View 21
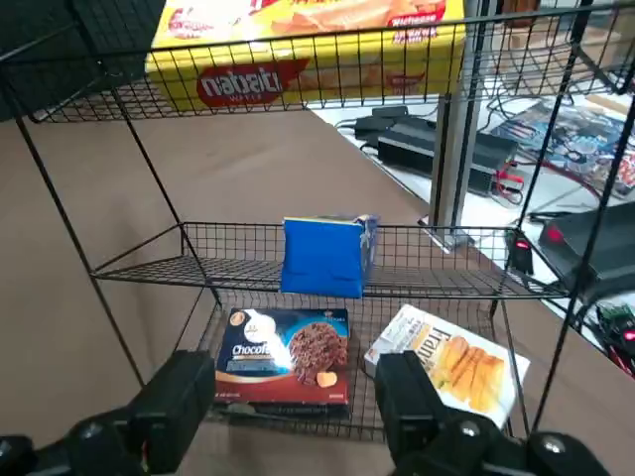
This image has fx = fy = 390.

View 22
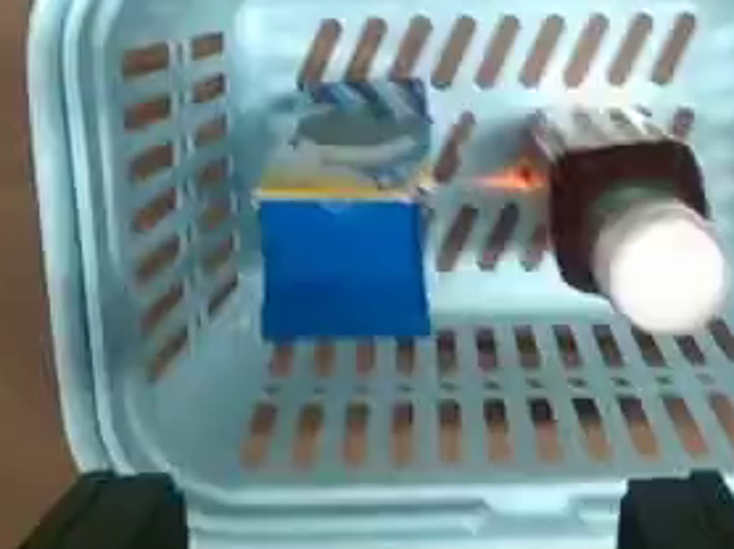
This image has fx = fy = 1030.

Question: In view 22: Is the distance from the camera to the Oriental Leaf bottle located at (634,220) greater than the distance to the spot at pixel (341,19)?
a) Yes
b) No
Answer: b

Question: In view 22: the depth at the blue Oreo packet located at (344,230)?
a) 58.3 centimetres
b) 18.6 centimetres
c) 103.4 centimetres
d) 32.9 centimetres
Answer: d

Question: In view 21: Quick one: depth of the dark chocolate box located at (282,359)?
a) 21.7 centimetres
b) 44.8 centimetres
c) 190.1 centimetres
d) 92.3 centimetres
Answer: b

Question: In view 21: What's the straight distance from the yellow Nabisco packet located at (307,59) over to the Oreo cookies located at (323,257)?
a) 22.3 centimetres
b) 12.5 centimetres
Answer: b

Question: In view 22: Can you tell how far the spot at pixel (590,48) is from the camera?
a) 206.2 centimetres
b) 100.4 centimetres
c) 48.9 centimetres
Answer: c

